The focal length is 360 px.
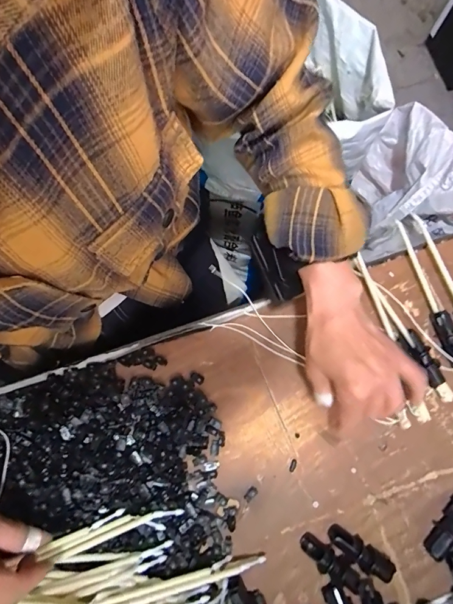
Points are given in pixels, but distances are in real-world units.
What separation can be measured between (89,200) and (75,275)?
0.193ft

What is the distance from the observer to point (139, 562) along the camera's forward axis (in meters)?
0.334

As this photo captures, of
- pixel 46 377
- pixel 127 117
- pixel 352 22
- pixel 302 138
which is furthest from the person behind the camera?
pixel 352 22

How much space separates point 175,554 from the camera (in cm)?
35.1

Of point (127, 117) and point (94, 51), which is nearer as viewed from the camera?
point (94, 51)

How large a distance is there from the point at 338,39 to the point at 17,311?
2.170ft

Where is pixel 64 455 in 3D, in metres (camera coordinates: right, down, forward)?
(-0.161, 0.152, 0.354)

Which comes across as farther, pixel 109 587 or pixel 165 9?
pixel 109 587

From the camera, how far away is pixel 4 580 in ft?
0.852

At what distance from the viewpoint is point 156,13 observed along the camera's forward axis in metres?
0.170

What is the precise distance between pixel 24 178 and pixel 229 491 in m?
0.344

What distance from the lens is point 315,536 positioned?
368mm

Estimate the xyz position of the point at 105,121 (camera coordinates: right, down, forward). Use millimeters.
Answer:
(-62, -93, 183)

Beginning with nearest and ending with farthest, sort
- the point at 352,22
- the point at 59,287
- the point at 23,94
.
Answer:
the point at 23,94
the point at 59,287
the point at 352,22

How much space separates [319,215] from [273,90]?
0.328 ft

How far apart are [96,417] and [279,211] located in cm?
27.4

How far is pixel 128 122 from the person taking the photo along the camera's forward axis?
18.7 centimetres

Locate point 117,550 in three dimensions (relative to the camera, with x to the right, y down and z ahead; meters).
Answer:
(-0.105, 0.240, 0.343)

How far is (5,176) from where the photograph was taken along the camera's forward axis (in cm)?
16.9

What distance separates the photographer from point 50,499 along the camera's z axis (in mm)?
343

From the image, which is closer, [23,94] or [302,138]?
[23,94]

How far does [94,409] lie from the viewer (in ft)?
1.209

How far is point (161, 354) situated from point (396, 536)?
316mm
